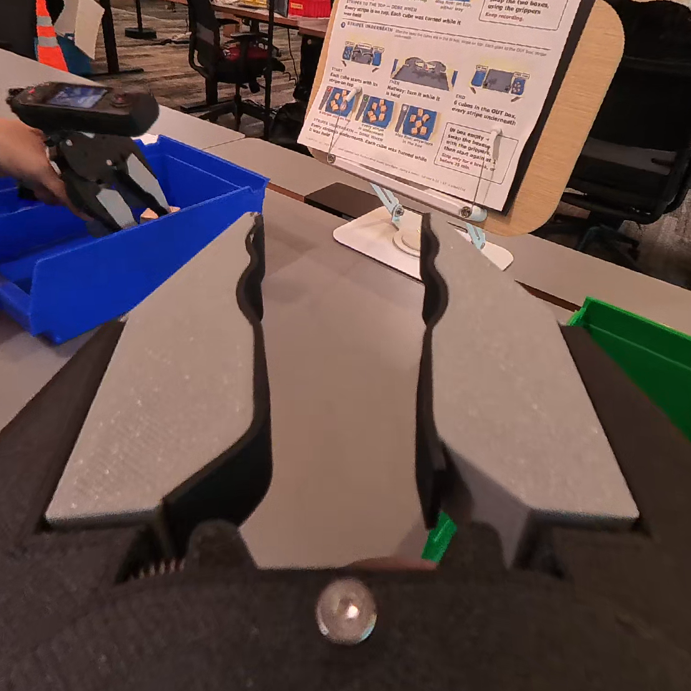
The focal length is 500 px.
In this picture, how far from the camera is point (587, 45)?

~43.1 cm

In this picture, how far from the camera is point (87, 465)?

~7.1 cm

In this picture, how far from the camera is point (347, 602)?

~5.7 cm

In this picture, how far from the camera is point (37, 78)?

~118.8 cm

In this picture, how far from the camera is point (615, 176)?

~187.0 cm

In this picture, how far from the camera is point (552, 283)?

~66.8 cm

